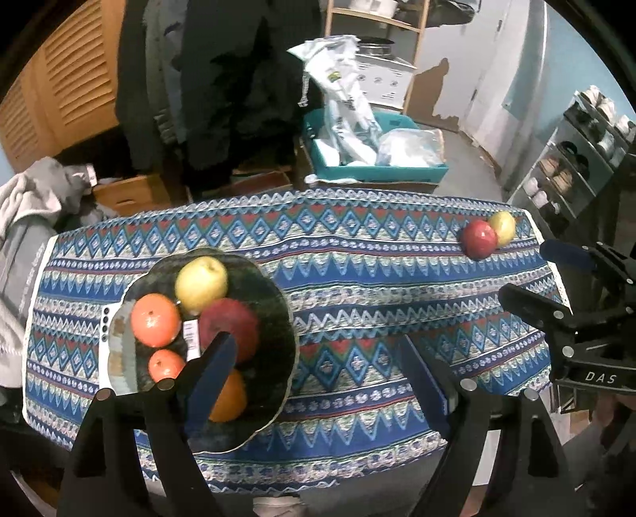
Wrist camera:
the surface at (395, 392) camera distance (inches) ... 9.8
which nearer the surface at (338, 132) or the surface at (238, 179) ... surface at (338, 132)
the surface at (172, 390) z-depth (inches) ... 2.6
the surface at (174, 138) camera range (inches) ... 17.6
